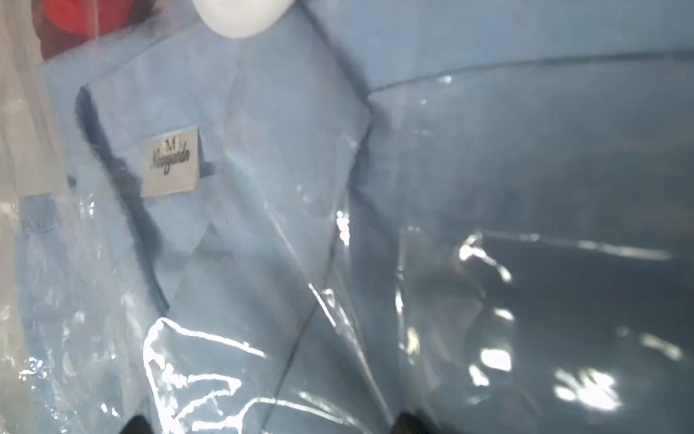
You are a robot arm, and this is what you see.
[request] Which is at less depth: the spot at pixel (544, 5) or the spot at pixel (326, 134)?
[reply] The spot at pixel (544, 5) and the spot at pixel (326, 134) differ in depth, and the closer of them is the spot at pixel (544, 5).
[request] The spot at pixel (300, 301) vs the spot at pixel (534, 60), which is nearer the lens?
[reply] From the camera's viewpoint, the closer of the spot at pixel (300, 301) and the spot at pixel (534, 60) is the spot at pixel (534, 60).
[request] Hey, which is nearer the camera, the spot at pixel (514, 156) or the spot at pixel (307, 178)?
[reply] Measured from the camera, the closer of the spot at pixel (514, 156) and the spot at pixel (307, 178) is the spot at pixel (514, 156).
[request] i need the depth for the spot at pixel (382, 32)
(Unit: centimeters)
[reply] The depth of the spot at pixel (382, 32) is 9.0 cm.
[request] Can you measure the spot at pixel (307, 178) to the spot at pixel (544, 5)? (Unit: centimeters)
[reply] The real-world distance between the spot at pixel (307, 178) and the spot at pixel (544, 5) is approximately 5.5 cm.
